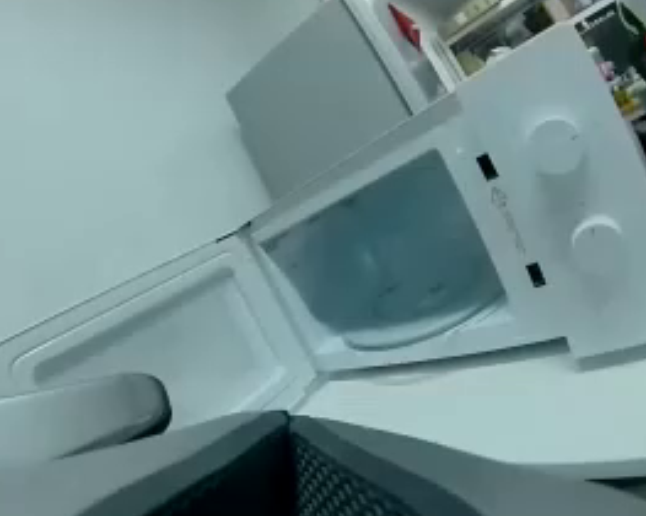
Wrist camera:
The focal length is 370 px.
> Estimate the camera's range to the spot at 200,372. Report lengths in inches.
Around 17.1 inches
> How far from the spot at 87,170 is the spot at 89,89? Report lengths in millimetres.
Around 290 millimetres
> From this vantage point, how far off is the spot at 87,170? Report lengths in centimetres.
Around 91.7 centimetres
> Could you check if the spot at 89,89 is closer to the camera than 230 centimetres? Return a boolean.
True
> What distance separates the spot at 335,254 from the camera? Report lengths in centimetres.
Around 62.7 centimetres
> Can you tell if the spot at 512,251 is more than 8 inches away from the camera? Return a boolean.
True
